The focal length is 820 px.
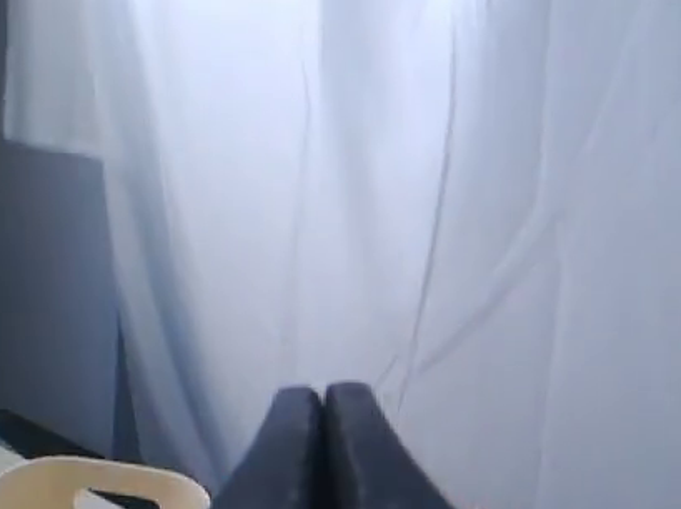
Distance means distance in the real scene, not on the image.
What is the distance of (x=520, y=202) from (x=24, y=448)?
3.514 feet

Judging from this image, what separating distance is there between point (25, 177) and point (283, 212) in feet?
2.491

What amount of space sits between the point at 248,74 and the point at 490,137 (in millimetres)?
286

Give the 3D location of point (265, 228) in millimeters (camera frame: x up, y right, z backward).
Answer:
(29, -84, -916)

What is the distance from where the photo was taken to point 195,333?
102.9 cm

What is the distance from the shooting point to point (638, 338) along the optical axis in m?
0.723

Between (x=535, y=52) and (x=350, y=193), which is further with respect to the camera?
(x=350, y=193)

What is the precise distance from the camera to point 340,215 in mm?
857

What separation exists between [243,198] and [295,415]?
83.2 cm

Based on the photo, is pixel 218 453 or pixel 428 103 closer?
pixel 428 103

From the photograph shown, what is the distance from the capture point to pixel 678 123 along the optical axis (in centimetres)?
67.6

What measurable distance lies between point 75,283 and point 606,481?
993 mm

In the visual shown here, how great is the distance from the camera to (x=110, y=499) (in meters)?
0.759

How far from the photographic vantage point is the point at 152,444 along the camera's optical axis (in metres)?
1.273

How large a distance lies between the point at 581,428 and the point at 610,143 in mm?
258

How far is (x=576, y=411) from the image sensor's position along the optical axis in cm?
76.2

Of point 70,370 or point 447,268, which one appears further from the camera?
point 70,370

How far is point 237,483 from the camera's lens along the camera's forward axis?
90 millimetres

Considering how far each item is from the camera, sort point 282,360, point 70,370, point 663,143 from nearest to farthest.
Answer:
point 663,143
point 282,360
point 70,370

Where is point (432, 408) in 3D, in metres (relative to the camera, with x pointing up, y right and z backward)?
(-0.155, 0.092, -0.840)

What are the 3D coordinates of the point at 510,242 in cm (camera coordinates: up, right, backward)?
(1.2, 15.7, -76.7)

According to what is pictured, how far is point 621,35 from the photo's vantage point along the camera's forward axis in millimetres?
687

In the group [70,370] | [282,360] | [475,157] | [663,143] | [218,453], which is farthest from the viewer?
[70,370]
